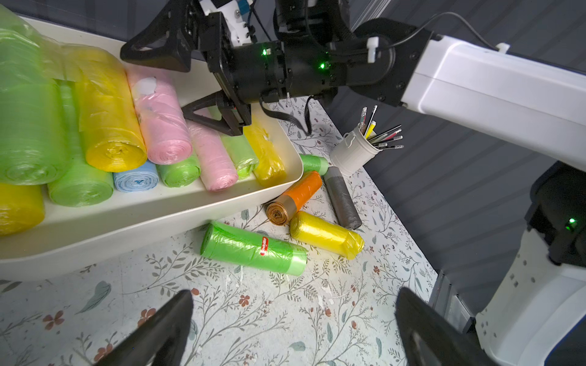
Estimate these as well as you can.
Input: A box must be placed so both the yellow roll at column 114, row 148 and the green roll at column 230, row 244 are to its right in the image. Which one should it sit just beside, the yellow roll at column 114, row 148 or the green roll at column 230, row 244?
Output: The yellow roll.
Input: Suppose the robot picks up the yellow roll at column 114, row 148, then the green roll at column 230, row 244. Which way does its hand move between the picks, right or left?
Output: Right.
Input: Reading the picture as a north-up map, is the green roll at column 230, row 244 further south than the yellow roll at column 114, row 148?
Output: Yes.
